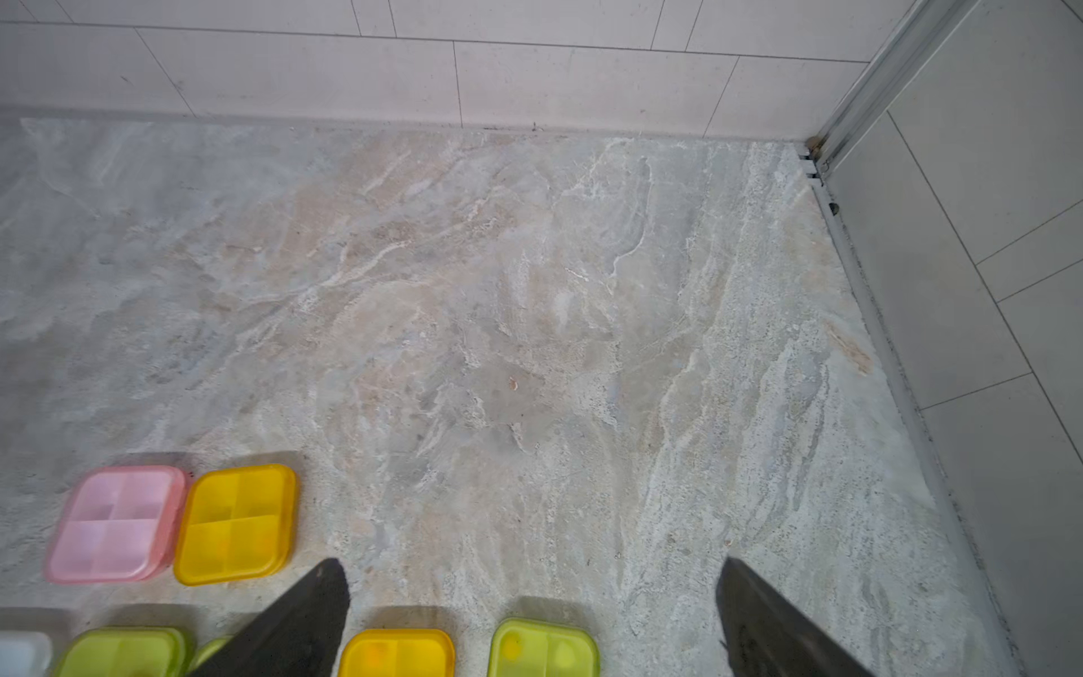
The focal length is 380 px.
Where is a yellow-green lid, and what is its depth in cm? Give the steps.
Location: (536, 650)
Endpoints: (491, 647), (596, 647)
Size in the image = 596 - 491 = 105 px
Real size ≈ 7.0 cm
Distance = focal length · real size / size in the image = 380 · 7.0 / 105 = 25.3 cm
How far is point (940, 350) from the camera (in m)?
0.36
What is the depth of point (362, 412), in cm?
32.3
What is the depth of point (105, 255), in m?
0.38
